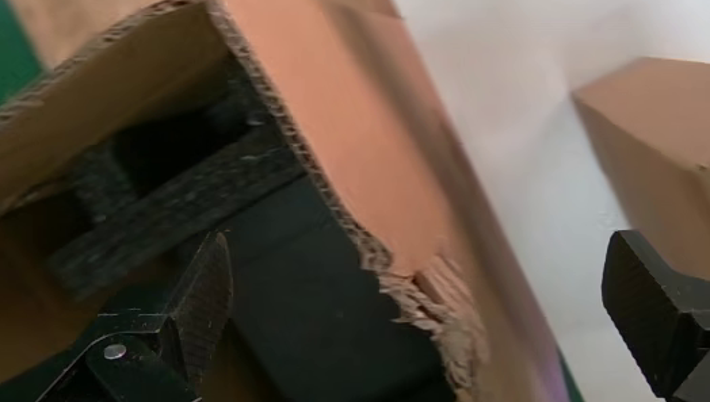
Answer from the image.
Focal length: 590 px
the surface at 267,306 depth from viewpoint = 47.8 centimetres.
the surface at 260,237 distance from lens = 46.5 centimetres.
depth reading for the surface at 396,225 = 22.3 centimetres.
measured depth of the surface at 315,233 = 45.8 centimetres.
